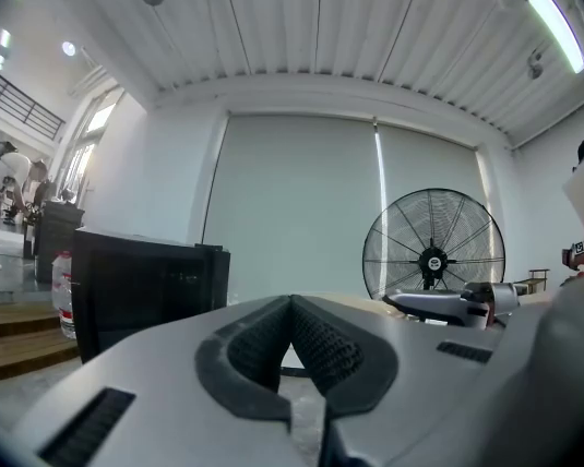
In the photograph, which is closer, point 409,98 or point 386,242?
point 386,242

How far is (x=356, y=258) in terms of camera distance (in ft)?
5.160

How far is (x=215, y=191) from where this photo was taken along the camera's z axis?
1.695m

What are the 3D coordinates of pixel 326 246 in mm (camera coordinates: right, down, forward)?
(339, 125, 1597)

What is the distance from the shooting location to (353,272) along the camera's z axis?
5.110ft

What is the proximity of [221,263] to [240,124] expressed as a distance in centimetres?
198.0

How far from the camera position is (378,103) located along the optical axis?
1505 millimetres

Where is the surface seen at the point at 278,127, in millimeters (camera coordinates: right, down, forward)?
(-159, -1289, 1764)

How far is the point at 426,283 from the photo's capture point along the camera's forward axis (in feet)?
2.652

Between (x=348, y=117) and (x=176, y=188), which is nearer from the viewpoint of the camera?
(x=176, y=188)

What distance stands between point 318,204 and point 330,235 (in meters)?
0.331

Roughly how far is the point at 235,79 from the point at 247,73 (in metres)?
0.169

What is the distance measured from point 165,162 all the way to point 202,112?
756 mm

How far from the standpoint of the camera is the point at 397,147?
1.682m

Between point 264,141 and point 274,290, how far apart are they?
164.8 cm

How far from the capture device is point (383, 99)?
4.739ft

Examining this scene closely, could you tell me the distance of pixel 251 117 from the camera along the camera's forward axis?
5.896 ft

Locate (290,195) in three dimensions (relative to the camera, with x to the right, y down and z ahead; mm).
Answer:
(-11, -386, 1663)

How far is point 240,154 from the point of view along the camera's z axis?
1737 mm

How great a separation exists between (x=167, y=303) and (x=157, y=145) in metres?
2.001

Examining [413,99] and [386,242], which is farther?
[413,99]
